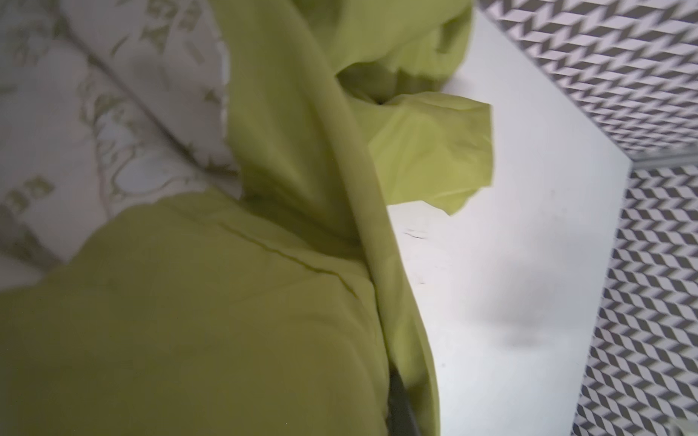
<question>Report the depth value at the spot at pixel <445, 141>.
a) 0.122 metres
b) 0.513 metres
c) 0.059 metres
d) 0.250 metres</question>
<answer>d) 0.250 metres</answer>
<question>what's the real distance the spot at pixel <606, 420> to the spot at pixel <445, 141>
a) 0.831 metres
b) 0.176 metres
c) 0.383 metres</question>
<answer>a) 0.831 metres</answer>
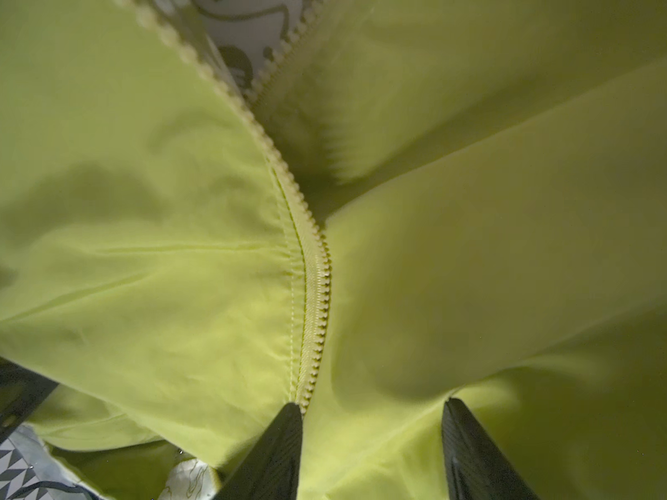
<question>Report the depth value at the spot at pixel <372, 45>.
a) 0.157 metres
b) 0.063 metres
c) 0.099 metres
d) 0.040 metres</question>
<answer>c) 0.099 metres</answer>
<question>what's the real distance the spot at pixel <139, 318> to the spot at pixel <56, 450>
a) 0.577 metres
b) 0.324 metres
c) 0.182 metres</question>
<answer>c) 0.182 metres</answer>
